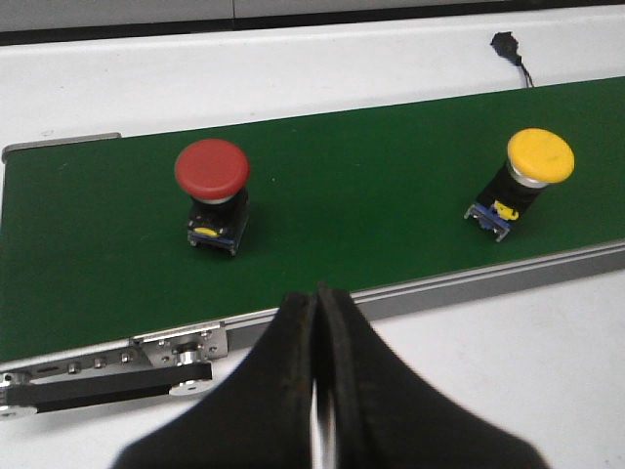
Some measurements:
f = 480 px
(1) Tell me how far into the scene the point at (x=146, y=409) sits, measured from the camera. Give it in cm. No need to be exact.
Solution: 32
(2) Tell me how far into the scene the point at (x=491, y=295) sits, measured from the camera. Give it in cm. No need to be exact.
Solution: 38
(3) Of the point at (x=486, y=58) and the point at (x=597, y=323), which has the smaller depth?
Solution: point at (x=597, y=323)
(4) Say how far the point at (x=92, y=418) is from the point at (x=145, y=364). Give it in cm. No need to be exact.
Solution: 6
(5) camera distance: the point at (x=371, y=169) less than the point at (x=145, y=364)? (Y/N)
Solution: N.
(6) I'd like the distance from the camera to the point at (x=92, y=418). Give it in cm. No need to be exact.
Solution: 32
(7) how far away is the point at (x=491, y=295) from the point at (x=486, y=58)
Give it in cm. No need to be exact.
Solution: 28
